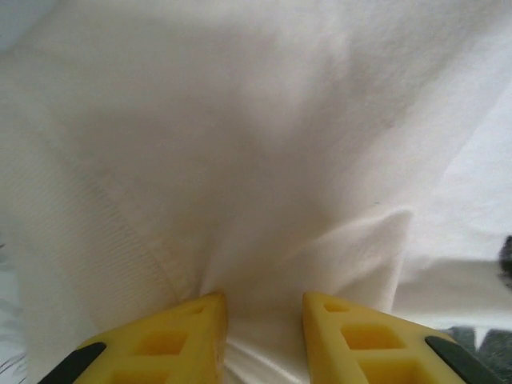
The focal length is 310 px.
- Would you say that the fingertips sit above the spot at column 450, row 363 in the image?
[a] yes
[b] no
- [a] yes
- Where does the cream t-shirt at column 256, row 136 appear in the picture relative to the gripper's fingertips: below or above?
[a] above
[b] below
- [a] above
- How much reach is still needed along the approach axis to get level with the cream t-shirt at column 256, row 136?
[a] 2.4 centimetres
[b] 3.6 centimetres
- [a] 2.4 centimetres
